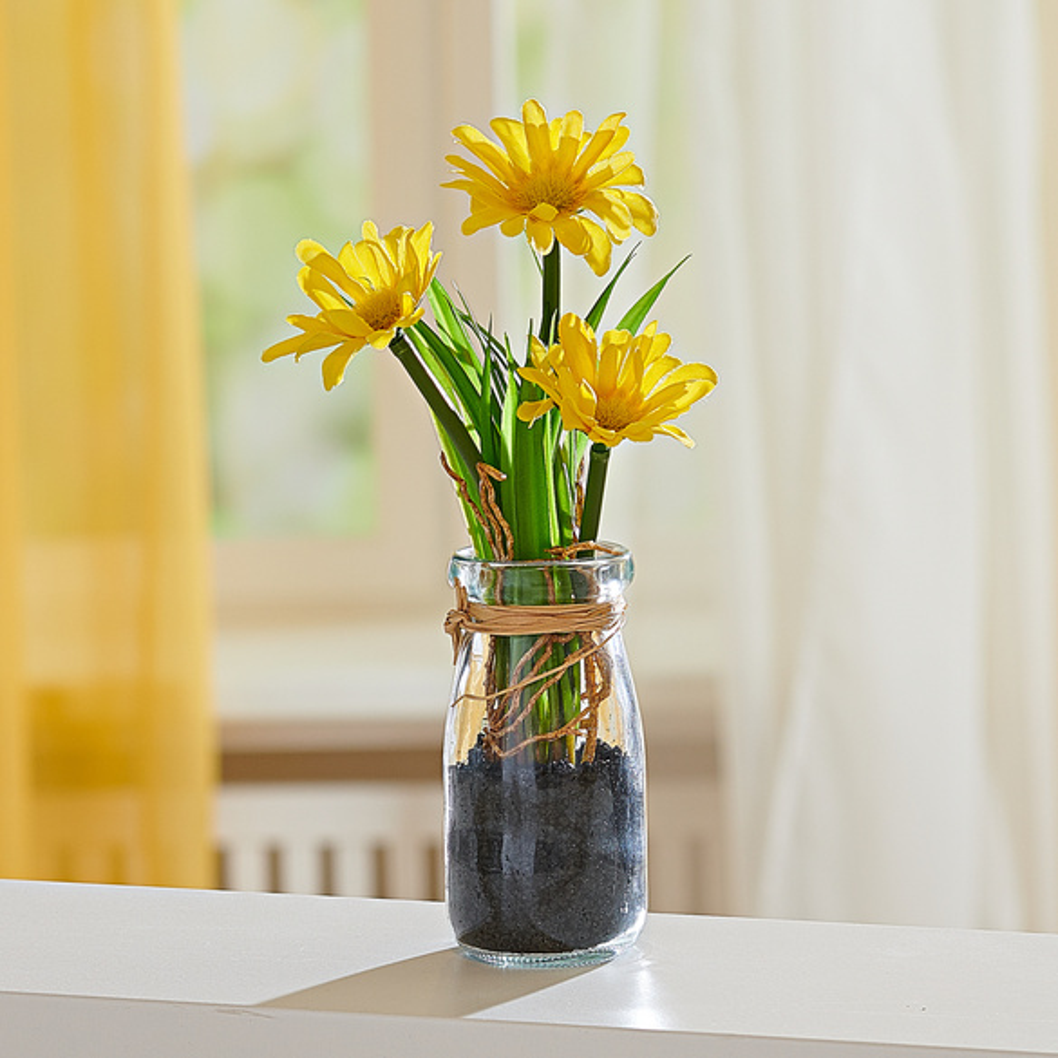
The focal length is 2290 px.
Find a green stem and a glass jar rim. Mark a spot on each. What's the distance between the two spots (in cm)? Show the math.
Green stem: at (436, 402), depth ≈ 62.8 cm
Glass jar rim: at (548, 563), depth ≈ 62.2 cm
Gap in the image plane ≈ 5.4 cm
Depth gap = 62.8 − 62.2 = 0.6 cm
Distance = √(gap in the image plane² + depth gap²) = √(5.4² + 0.6²) = 5.4 cm
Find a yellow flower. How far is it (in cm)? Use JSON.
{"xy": [554, 183], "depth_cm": 61.7}
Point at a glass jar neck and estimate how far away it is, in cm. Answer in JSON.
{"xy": [543, 579], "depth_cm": 62.2}
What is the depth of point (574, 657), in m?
0.622
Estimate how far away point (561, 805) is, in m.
0.618
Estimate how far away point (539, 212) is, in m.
0.613
